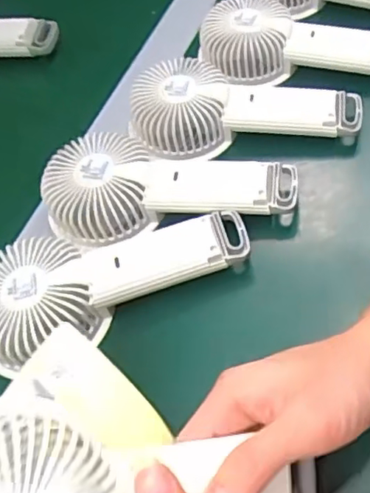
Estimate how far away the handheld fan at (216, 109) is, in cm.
43.9
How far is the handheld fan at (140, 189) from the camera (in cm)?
40.2
